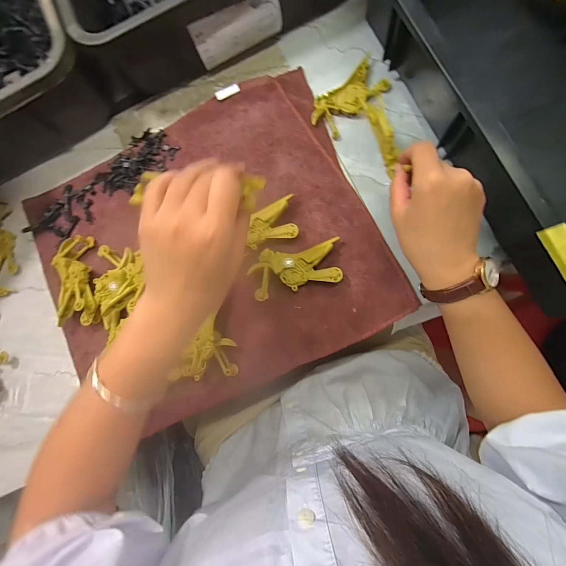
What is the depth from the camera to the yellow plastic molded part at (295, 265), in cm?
33.8
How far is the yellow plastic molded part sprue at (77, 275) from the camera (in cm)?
36.9
